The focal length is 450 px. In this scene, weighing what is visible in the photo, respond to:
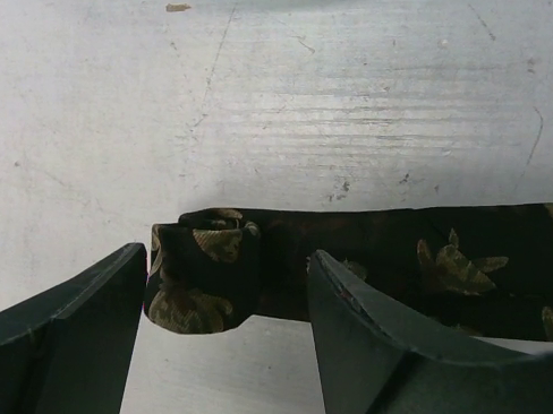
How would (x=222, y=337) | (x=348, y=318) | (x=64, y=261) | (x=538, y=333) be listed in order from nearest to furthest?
(x=348, y=318) → (x=538, y=333) → (x=222, y=337) → (x=64, y=261)

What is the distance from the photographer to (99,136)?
21.8 cm

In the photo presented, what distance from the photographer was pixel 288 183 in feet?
0.63

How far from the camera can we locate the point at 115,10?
0.690ft

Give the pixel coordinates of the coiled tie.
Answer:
(392, 267)

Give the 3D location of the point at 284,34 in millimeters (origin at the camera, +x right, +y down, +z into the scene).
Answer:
(3, -73, 188)

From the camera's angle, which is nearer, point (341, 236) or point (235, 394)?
point (341, 236)

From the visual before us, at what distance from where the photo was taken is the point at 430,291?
16.9 cm

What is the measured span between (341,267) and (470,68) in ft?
0.32

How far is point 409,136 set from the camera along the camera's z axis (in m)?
0.18

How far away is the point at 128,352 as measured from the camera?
0.13 metres

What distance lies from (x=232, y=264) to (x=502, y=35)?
12.7 cm

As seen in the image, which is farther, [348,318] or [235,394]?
[235,394]

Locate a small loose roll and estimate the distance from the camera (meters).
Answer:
[203,281], 0.144 meters

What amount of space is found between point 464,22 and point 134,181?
157mm

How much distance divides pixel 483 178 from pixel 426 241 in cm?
3.3

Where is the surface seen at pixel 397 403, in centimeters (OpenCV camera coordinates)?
(1.7, 2.8, 6.6)

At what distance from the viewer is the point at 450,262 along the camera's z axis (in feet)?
0.54

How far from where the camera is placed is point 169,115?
20.6cm
